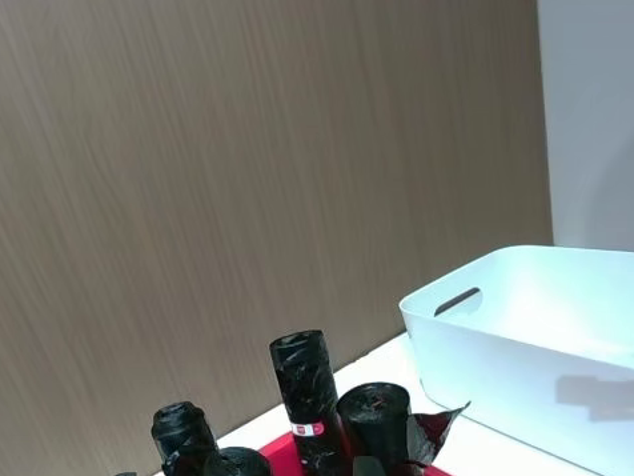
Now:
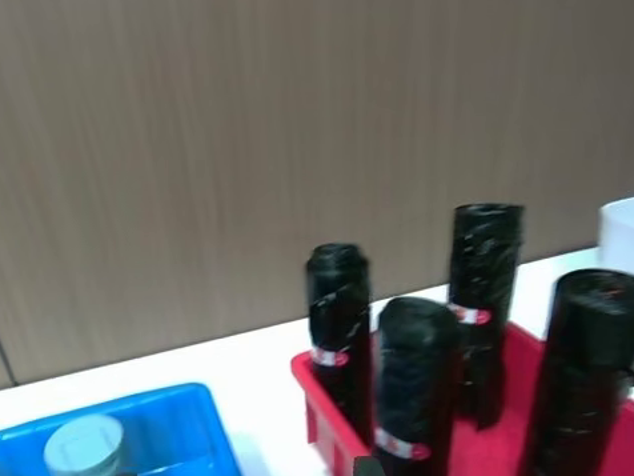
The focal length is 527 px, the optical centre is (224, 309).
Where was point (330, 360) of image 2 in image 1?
out of view
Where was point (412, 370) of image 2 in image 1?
out of view
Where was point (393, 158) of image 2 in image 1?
[230, 296]
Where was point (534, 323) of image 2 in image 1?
hidden
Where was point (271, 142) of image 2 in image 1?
[118, 311]
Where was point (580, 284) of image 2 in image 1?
[354, 402]
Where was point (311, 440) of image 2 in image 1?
out of view
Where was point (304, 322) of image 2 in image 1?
hidden
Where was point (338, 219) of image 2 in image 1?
[198, 358]
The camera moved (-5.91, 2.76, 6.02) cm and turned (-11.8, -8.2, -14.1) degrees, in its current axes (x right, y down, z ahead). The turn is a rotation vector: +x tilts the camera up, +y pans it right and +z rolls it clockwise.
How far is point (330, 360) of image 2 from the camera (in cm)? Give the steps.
Same point in image 1: out of view, so can't triangulate
Depth by eye ≈ 35.1 cm
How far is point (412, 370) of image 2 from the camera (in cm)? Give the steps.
Same point in image 1: out of view, so can't triangulate
Depth by eye ≈ 24.5 cm
